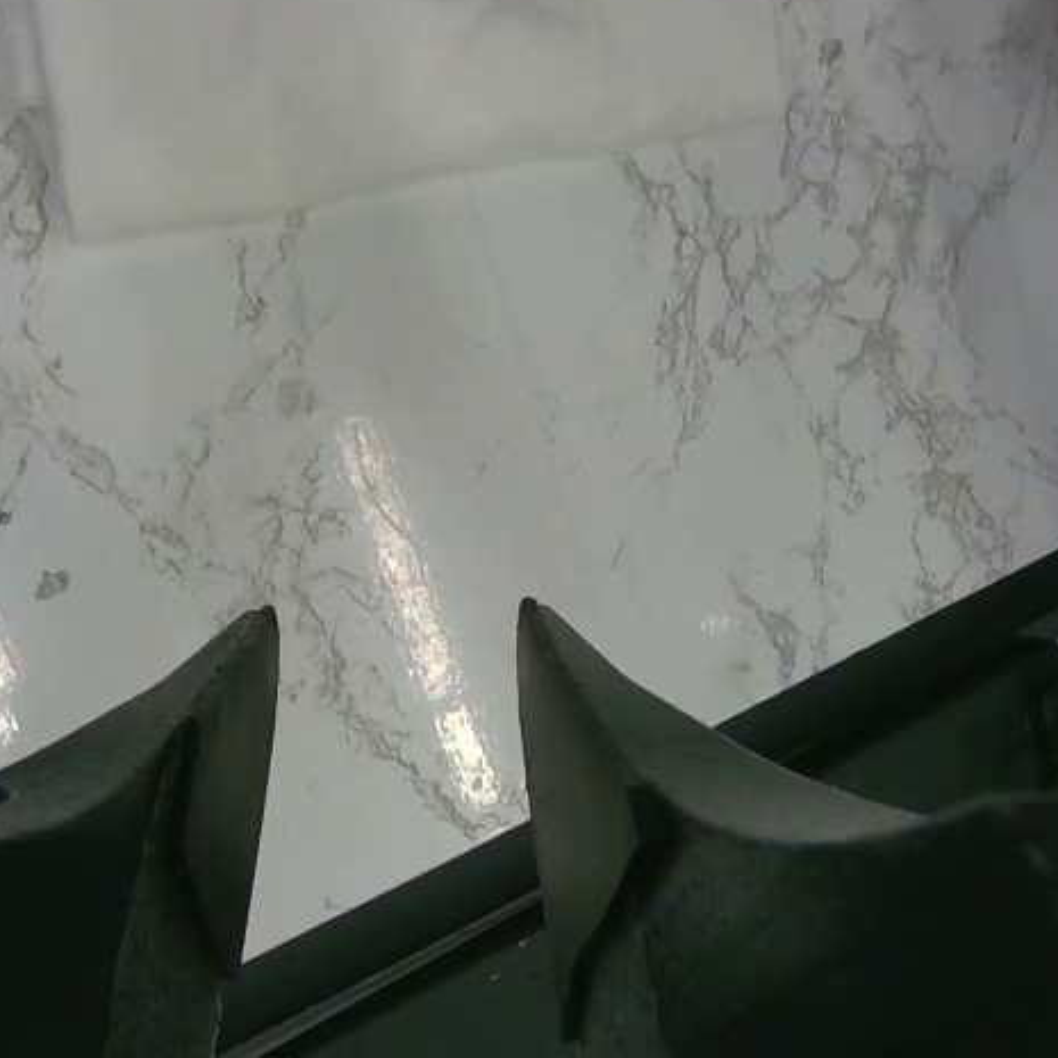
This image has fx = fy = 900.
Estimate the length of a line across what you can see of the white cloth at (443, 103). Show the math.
Actual size ≈ 23.8 cm
Edge pixels: (17, 103), (779, 103)
Apparent size = 779 − 17 = 762 px
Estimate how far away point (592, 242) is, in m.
0.311
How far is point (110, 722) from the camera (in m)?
0.095
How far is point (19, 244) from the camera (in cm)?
25.6
